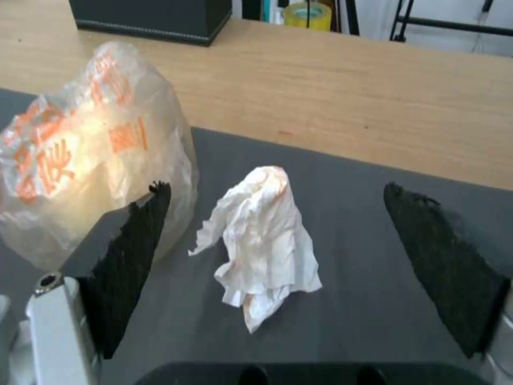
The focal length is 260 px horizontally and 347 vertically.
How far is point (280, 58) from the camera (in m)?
0.316
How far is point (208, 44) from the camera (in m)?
0.330
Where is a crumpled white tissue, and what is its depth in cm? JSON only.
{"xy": [264, 241], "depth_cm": 12.4}
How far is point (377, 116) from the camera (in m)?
0.246
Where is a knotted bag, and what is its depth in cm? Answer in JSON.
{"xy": [91, 155], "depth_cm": 11.5}
